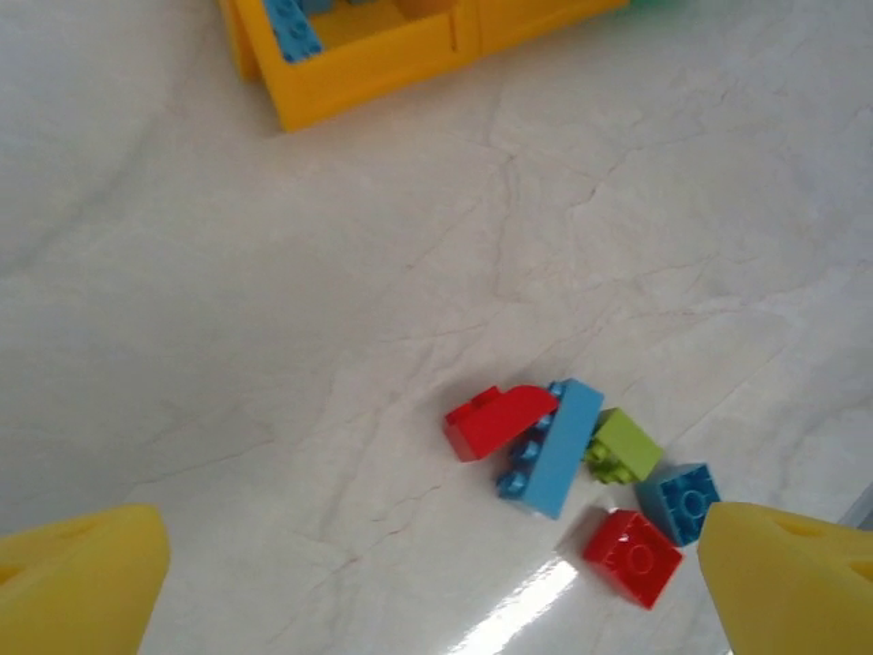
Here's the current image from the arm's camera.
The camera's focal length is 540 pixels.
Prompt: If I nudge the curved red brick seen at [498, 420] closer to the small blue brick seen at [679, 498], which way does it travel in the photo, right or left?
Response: Right

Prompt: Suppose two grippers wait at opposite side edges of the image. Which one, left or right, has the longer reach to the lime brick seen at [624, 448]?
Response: Left

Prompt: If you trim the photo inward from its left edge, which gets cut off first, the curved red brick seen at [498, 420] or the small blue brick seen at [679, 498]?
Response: The curved red brick

